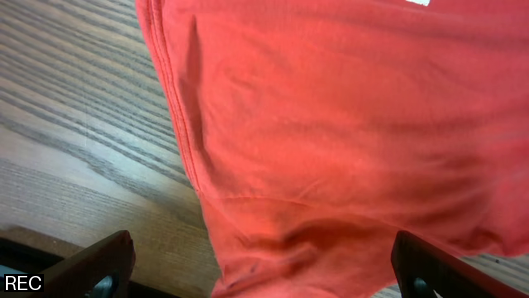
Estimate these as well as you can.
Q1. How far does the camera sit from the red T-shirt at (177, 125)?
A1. 20.0 centimetres

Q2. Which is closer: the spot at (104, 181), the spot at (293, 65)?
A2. the spot at (293, 65)

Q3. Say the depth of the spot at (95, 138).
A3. 20.9 centimetres

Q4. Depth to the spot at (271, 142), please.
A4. 19.9 centimetres

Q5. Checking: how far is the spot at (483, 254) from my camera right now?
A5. 21.3 centimetres

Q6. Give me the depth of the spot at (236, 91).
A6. 18.9 centimetres

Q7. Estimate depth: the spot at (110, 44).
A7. 18.6 centimetres

